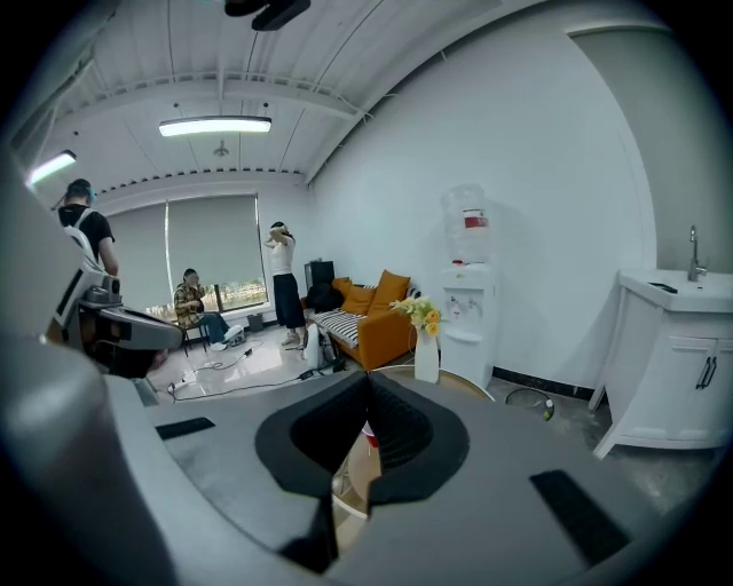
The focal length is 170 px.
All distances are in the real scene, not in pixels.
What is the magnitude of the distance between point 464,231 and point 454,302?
1.338 feet

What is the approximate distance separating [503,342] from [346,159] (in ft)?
8.701

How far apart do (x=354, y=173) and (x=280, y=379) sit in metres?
2.408

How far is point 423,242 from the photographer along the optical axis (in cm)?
138.6

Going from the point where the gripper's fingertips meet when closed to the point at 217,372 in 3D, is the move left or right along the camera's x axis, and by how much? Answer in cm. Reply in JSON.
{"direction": "left", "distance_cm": 162.2}

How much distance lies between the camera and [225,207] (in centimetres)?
241.7

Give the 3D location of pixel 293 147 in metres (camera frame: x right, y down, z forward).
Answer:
(-1.152, -2.112, 2.093)

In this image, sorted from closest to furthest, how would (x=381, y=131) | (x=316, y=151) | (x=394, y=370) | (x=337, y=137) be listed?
1. (x=394, y=370)
2. (x=381, y=131)
3. (x=337, y=137)
4. (x=316, y=151)

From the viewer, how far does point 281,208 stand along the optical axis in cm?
288.3

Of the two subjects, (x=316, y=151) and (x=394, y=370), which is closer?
(x=394, y=370)

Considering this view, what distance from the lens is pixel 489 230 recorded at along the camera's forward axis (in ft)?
2.767

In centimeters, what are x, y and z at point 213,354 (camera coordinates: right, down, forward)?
(-210.8, 92.3, 178.7)

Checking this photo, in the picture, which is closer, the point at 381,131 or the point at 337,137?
the point at 381,131

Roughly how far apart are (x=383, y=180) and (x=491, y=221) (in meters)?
1.151

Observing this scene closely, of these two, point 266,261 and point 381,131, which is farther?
point 266,261

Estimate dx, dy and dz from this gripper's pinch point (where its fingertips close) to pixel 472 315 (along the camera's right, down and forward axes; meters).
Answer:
(0.582, 0.111, 0.777)

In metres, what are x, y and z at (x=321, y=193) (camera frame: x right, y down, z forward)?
(-0.843, -1.606, 2.762)

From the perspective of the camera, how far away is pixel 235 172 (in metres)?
2.241

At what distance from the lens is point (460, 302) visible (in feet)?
3.019

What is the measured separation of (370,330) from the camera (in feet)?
3.878

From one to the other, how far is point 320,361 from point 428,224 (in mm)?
1500

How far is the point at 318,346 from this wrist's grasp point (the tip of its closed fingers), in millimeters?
1519

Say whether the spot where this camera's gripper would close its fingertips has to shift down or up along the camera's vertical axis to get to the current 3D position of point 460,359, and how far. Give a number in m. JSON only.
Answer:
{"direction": "down", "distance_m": 0.406}

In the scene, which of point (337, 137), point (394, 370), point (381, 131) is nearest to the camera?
point (394, 370)

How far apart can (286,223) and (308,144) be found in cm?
143.2

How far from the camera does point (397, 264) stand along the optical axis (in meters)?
1.667

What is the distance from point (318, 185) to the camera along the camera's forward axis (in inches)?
110.41
